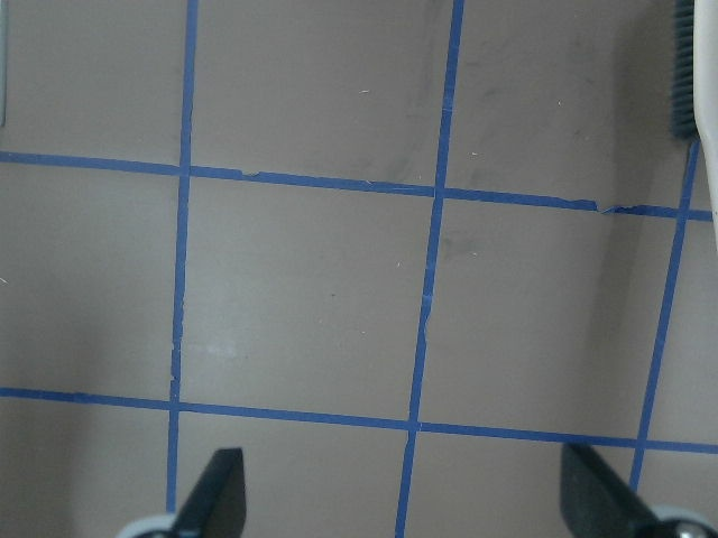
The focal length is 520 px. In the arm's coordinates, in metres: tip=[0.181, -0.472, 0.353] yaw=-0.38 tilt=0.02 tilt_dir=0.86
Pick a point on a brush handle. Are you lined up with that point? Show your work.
Brush handle: pixel (701, 107)
Where the gripper would land: (374, 299)
Gap right in the image ≈ 0.279 m
Gap up in the image ≈ 0.166 m
Image right, in the arm's axes = (cos(yaw), sin(yaw)) = (cos(-0.38), sin(-0.38)) = (0.929, -0.371)
Image up, in the arm's axes = (-sin(yaw), cos(yaw)) = (0.371, 0.929)
Move = gap right * image right + gap up * image up = 0.279 * (0.929, -0.371) + 0.166 * (0.371, 0.929) = (0.321, 0.051) m
New position = tip + move = (0.181, -0.472) + (0.321, 0.051) = (0.502, -0.421) m
Distance to move = sqrt(0.321^2 + 0.051^2) = 0.325 m
Lined up (within 0.02 m)? 0.325 >= 0.02, so no
